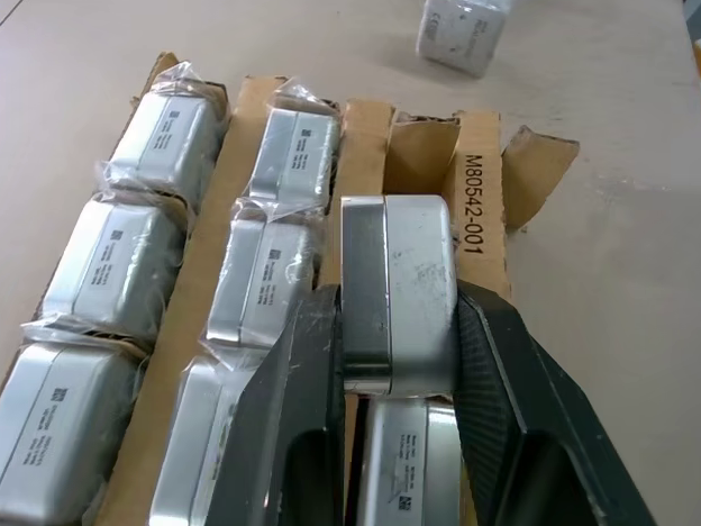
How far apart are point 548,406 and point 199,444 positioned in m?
0.076

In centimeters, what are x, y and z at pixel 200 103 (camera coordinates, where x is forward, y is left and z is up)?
(14.9, 5.0, 5.4)

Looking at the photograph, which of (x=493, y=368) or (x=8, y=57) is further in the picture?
(x=8, y=57)

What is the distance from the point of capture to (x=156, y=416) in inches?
4.45

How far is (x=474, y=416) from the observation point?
73 millimetres

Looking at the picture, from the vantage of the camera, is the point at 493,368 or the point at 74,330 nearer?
the point at 493,368

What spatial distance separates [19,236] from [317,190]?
124mm

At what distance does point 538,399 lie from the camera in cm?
6.0

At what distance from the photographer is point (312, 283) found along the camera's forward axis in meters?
0.126

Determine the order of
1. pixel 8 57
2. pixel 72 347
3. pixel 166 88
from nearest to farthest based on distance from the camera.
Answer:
pixel 72 347, pixel 166 88, pixel 8 57

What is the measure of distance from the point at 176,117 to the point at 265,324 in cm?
7.8

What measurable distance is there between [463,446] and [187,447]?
6.1 centimetres

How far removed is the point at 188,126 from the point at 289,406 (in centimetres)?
11.3

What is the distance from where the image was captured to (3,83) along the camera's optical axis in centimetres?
20.2

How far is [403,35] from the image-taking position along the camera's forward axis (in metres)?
0.232

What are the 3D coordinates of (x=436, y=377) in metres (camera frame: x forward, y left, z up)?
(0.081, -0.016, -0.021)

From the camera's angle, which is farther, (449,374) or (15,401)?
(15,401)

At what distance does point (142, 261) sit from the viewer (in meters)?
0.121

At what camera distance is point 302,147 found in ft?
0.451

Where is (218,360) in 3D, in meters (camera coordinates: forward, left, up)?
(0.109, 0.032, -0.024)

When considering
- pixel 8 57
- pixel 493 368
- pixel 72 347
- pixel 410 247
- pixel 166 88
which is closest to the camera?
pixel 493 368

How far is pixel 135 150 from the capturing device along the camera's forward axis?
13.5 centimetres
